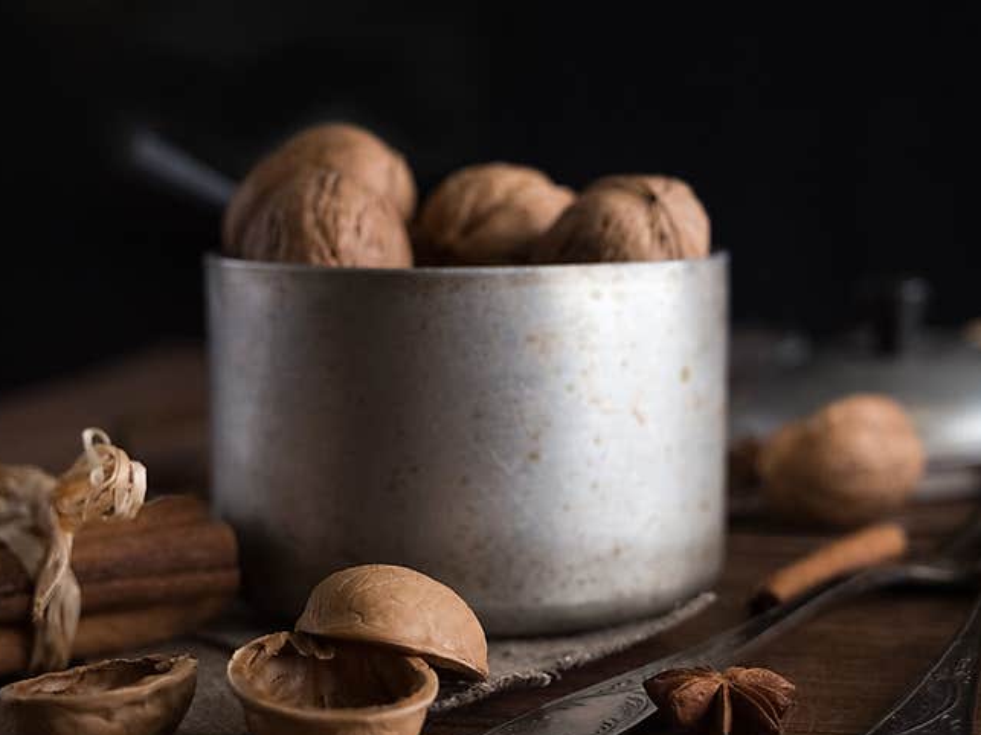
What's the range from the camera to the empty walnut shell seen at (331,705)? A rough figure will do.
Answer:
Around 0.43 m.
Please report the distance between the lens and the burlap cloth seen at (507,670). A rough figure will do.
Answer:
Around 0.46 m.
